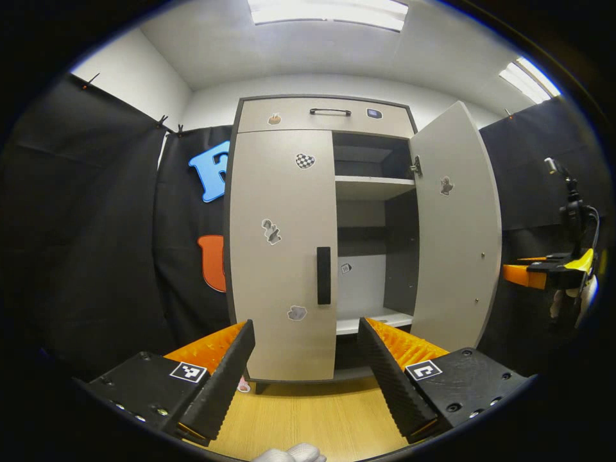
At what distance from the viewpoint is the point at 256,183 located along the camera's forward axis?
1.501 feet

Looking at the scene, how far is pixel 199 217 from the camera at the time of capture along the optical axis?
0.872 meters

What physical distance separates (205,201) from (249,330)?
0.904 meters

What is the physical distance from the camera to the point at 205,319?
32.90 inches

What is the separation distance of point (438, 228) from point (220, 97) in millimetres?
1836

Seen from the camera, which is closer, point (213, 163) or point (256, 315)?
point (256, 315)

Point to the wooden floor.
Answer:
[312, 417]

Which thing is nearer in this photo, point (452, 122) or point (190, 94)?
point (452, 122)

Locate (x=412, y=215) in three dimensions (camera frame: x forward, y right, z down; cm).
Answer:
(53.5, 29.9, -5.0)

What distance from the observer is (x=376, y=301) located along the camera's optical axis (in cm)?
72.8

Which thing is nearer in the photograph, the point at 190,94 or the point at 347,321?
the point at 347,321

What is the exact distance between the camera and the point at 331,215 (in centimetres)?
46.7

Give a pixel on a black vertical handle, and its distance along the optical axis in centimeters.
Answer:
[323,274], 43.9 centimeters

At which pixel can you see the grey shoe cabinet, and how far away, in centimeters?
[260,122], 47.0 centimeters

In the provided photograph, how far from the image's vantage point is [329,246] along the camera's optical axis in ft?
1.518

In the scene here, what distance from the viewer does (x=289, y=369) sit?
0.445m

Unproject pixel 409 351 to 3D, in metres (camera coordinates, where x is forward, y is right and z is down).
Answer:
(0.086, 0.057, 0.077)

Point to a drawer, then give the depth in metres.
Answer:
(325, 115), 0.485 metres

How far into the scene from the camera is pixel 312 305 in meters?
0.455

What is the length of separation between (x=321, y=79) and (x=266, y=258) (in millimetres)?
1714

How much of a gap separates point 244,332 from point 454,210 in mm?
432
